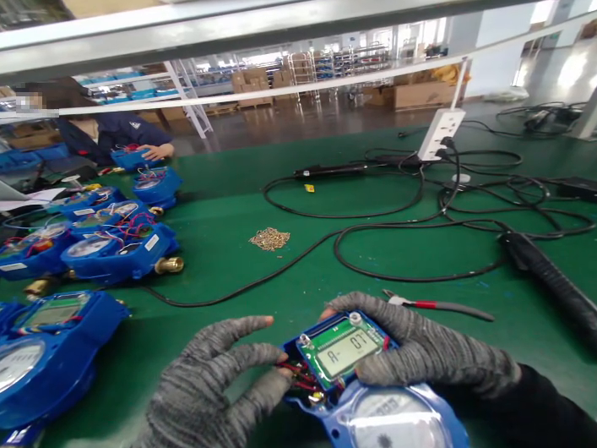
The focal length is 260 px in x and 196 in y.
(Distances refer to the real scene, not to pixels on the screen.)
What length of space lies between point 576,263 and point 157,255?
0.66 m

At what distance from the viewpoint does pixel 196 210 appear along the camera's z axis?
747 millimetres

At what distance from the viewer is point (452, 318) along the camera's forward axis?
1.172 feet

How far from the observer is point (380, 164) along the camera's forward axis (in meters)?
0.76

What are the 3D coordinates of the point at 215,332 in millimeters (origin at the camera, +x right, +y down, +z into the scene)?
(-71, 119, 239)

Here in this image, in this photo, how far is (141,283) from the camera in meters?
0.50

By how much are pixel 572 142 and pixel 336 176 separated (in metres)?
0.78

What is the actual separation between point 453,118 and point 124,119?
138.6cm

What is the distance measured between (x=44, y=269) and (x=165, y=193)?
319 mm

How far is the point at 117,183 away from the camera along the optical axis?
1.10 metres

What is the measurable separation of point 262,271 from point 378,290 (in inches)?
7.63

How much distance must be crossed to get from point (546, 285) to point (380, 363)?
0.29m

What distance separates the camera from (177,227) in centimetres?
65.4

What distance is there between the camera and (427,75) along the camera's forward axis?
4376mm

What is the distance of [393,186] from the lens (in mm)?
664

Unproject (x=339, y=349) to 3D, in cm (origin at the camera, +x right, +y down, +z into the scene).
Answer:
(3.4, 14.0, 24.6)

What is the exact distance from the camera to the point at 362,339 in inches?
9.81

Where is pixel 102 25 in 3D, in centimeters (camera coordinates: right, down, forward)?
(-23.6, -31.5, 27.2)
